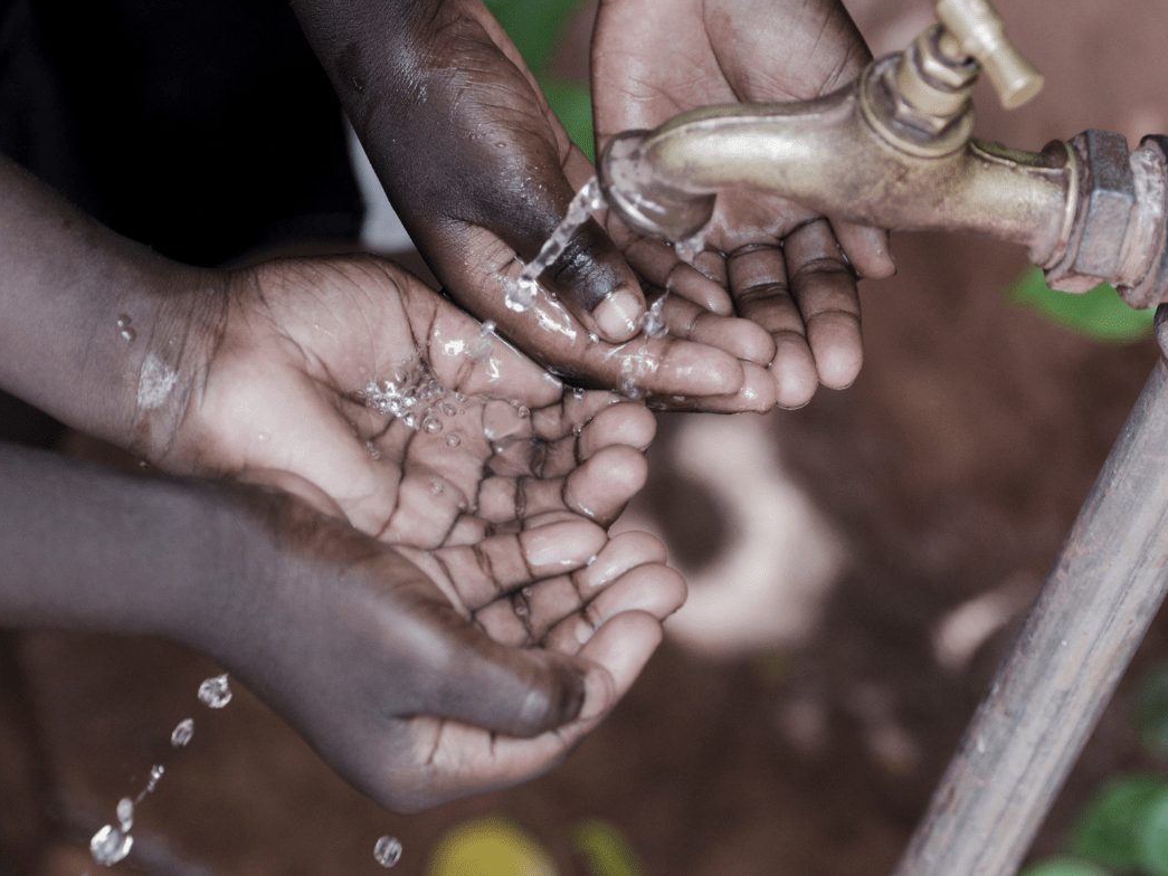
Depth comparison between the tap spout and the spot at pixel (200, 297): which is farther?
the spot at pixel (200, 297)

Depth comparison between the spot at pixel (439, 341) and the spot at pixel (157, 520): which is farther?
the spot at pixel (439, 341)

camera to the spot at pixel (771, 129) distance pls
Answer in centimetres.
~25.3 centimetres

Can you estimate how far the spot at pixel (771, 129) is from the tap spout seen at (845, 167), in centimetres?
~1.5 centimetres

